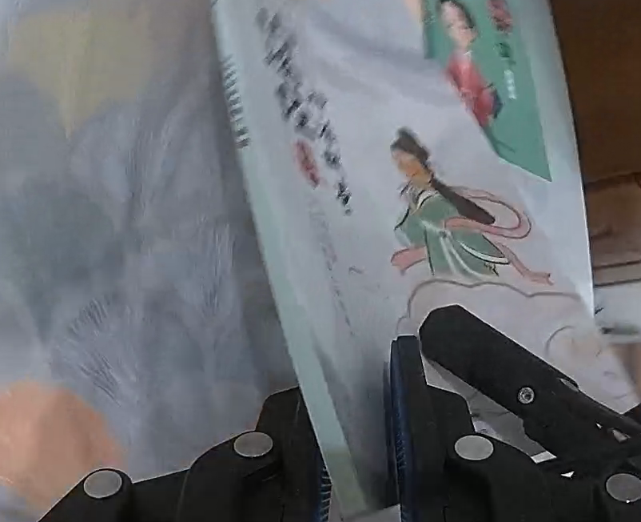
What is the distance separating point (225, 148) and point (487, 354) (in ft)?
0.455

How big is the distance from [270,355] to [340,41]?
177 millimetres

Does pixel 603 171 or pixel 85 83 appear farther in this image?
pixel 603 171

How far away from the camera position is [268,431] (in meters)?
0.091

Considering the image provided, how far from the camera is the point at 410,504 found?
0.074 metres

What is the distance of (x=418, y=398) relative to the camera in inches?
3.81

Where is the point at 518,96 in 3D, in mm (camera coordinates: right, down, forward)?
(189, -157, 426)

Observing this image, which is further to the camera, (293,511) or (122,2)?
(122,2)

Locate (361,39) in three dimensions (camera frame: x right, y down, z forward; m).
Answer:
(0.023, -0.134, 0.276)

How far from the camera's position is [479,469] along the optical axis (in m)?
0.073

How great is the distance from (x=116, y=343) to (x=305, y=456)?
11.3 centimetres

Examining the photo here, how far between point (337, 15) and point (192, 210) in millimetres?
155

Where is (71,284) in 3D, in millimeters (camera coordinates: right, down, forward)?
(-90, 10, 162)

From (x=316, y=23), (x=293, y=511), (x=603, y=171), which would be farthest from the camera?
(x=603, y=171)

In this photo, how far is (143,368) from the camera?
0.176 metres

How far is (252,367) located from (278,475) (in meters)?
0.130

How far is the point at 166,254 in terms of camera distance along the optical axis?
0.619 ft

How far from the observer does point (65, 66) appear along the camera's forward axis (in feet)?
0.537

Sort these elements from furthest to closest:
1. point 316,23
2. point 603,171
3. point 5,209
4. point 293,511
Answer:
point 603,171 → point 316,23 → point 5,209 → point 293,511

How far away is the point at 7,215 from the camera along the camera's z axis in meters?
0.148

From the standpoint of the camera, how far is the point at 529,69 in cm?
46.1

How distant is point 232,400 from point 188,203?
0.084 m
